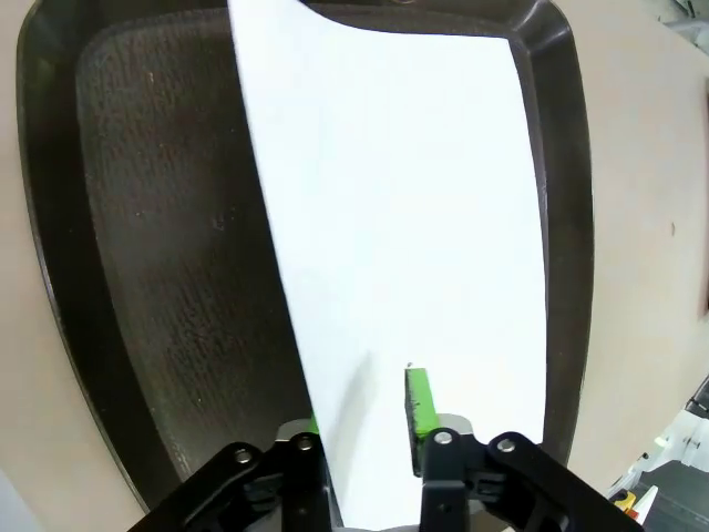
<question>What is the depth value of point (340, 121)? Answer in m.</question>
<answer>The depth is 0.160 m.</answer>
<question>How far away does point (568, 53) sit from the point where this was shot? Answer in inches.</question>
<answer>Close to 7.7 in.</answer>
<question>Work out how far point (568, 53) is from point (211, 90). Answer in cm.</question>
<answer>20.7 cm</answer>
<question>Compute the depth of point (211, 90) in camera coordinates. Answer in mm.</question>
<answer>Roughly 149 mm.</answer>
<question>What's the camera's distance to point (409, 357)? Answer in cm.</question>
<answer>Close to 19.5 cm.</answer>
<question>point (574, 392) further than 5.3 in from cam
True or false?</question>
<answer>True.</answer>
